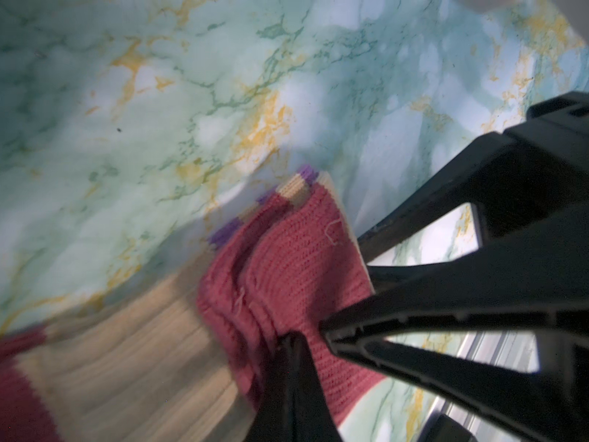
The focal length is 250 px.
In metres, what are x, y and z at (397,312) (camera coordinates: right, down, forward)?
(0.028, 0.023, 0.069)

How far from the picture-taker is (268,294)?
82mm

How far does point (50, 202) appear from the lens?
0.226 ft

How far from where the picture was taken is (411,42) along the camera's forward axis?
135mm

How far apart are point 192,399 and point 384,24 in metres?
0.175

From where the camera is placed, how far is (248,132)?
0.311 feet

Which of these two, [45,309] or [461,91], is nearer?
[45,309]

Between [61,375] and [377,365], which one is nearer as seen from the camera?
[61,375]

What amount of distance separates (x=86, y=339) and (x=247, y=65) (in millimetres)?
98

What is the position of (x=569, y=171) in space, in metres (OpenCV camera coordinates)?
(0.069, -0.012, 0.063)

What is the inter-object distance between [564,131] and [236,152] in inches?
4.04

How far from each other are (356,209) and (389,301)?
0.186 ft

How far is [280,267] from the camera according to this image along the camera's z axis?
0.084 meters

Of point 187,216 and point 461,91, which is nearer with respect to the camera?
point 187,216

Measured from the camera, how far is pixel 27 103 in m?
0.065

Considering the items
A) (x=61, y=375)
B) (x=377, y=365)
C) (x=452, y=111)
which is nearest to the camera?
(x=61, y=375)

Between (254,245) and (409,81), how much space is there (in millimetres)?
125

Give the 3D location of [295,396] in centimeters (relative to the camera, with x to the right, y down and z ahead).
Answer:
(0.0, 4.3, 6.8)

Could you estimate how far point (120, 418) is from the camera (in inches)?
2.82

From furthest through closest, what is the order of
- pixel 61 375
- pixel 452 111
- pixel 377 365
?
pixel 452 111 > pixel 377 365 > pixel 61 375

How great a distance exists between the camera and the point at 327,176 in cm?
8.9

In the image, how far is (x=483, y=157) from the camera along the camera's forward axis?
8.3cm
